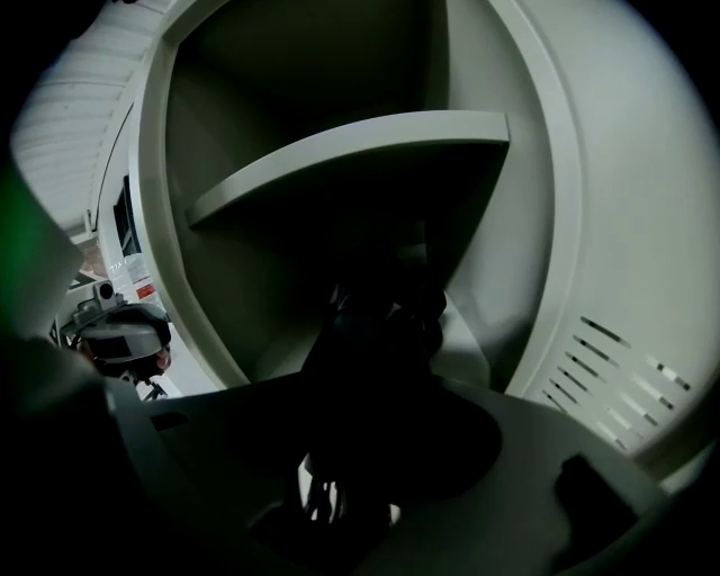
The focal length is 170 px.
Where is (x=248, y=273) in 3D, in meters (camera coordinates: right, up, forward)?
(-0.158, 0.019, 0.209)

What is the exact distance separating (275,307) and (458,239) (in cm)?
29.6

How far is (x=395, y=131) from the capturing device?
78mm

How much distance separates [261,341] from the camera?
0.720 ft

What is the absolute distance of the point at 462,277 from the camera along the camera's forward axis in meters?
0.209

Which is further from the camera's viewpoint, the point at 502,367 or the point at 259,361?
the point at 259,361

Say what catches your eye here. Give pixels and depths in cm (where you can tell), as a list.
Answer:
- umbrella [370,336]
- shelf [351,138]: 8.3 cm

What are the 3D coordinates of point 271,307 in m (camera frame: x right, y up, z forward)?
(-0.145, -0.033, 0.253)

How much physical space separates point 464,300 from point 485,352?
0.079 metres

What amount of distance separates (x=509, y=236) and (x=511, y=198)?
0.091 feet

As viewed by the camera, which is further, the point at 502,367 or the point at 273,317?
the point at 273,317

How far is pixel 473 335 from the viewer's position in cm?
18.5

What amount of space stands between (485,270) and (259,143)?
0.399m

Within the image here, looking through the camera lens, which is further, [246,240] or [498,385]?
[246,240]

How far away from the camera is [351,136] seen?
0.270 ft

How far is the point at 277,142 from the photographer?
274mm

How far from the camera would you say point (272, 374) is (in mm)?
181

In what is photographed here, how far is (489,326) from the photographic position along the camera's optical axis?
0.143 meters
